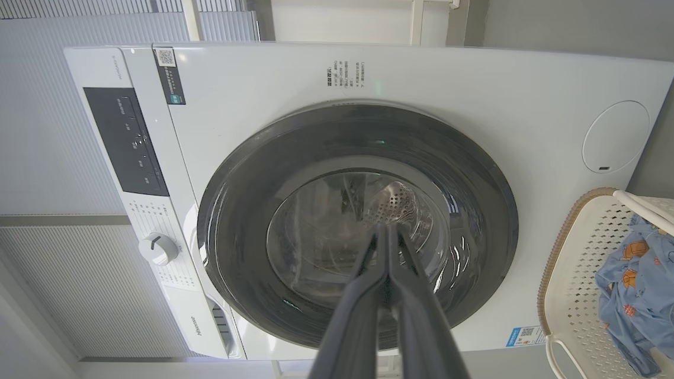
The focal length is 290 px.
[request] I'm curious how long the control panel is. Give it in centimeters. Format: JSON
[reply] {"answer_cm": 14.6}
